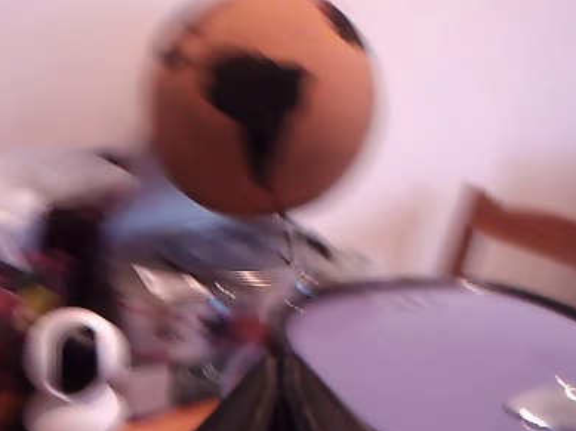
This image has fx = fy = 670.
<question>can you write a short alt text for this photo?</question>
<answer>a blurry view of an orange-brown globe with black landmasses above a cluttered surface, with a wooden chair behind.</answer>
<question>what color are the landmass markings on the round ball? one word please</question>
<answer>black</answer>
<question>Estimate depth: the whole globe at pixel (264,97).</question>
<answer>Close to 23.6 inches.</answer>
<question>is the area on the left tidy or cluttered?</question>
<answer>it's cluttered with lots of jumbled, blurry items.</answer>
